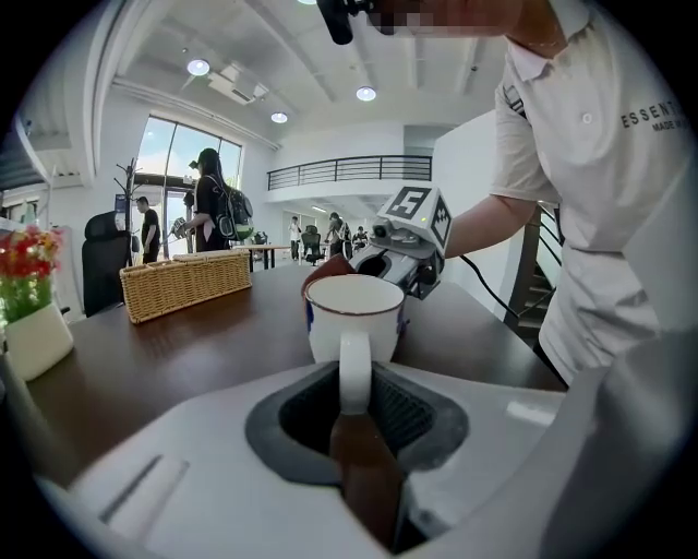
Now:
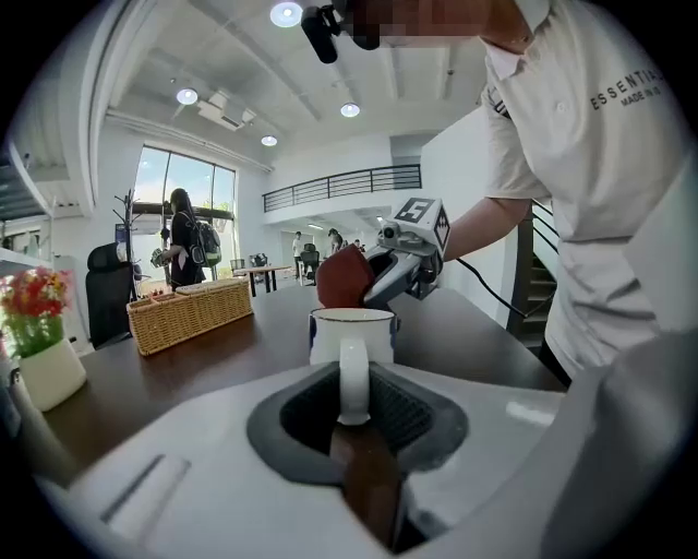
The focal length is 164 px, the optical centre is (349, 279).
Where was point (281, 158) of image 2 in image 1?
[291, 137]
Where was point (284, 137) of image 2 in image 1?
[295, 115]
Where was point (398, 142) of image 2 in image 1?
[412, 132]
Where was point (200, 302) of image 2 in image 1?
[197, 271]
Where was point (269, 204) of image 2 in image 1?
[274, 182]
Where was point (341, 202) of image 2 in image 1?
[348, 186]
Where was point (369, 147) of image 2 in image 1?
[382, 134]
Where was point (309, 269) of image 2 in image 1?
[308, 251]
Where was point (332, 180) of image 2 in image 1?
[340, 163]
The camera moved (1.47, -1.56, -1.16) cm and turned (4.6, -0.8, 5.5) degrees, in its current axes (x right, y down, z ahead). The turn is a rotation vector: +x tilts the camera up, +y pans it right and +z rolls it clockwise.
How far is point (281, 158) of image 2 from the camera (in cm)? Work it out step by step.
In image 1: (291, 137)
Lens distortion: too large to triangulate
Depth ≈ 517.4 cm
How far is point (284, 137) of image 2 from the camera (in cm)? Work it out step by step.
In image 1: (295, 115)
Lens distortion: too large to triangulate
Depth ≈ 488.9 cm
